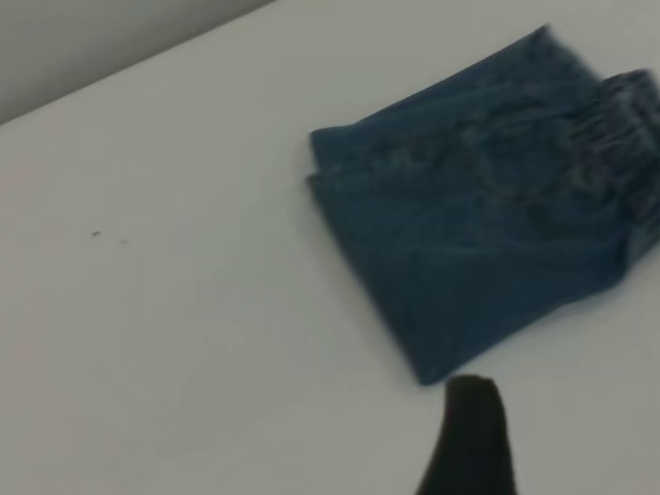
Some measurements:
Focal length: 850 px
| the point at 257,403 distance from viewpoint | 58.9 cm |
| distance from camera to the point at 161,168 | 68.7 cm |
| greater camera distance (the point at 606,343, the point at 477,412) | the point at 606,343 |
